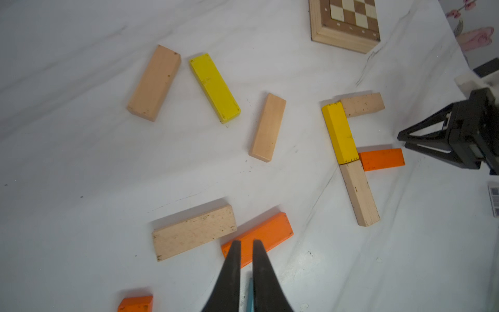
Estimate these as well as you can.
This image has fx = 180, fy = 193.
The in-plane displacement between the gripper axis and the yellow block located at (x=212, y=82) amounts to 4.6cm left and 6.0cm up.
Lining my fingers up with the orange block located at (x=273, y=232) takes a sideways move of 3.2cm right.
In the gripper's forward direction, the gap from the tips to the orange block located at (x=273, y=232) measures 9.0cm.
